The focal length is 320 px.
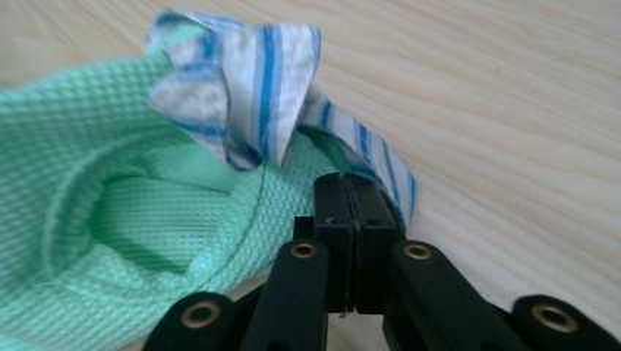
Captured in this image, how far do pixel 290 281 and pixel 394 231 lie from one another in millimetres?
27

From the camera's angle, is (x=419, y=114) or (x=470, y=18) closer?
(x=419, y=114)

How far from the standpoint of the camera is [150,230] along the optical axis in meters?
0.104

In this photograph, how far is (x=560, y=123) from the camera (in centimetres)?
13.4

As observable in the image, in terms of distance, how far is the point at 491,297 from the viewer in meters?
0.106

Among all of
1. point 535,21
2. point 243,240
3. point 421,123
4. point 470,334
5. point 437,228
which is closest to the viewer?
point 470,334

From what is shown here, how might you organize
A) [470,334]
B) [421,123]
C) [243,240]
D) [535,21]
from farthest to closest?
1. [535,21]
2. [421,123]
3. [243,240]
4. [470,334]

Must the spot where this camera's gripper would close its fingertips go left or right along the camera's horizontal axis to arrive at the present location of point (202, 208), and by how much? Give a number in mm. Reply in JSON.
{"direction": "left", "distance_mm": 45}

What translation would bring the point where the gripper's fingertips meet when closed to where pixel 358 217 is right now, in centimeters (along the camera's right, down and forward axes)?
(0.3, 0.4, -3.6)

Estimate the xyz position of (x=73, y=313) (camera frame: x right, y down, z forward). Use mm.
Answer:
(-68, 40, 91)

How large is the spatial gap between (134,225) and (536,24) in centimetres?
20.6

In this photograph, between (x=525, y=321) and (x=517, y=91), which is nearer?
(x=525, y=321)

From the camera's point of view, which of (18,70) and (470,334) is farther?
(18,70)

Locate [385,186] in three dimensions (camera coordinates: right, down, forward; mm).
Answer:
(22, 3, 93)

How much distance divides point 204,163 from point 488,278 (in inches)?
4.19

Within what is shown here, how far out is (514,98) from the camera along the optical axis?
141 mm

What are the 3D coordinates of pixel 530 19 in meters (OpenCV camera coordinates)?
(0.114, -0.081, 0.163)

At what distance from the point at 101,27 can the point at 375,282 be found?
207mm

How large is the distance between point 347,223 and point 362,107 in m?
0.083

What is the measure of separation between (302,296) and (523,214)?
0.101m

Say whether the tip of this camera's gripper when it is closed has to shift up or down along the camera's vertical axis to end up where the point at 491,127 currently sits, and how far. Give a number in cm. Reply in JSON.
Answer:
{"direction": "up", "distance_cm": 2.7}

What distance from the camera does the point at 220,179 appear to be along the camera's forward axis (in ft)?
0.363

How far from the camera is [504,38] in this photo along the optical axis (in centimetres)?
15.8

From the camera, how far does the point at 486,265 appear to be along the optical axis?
0.110m

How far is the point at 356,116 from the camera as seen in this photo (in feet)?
0.468

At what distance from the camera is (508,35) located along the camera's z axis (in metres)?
0.159

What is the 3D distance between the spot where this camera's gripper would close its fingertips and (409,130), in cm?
4.9
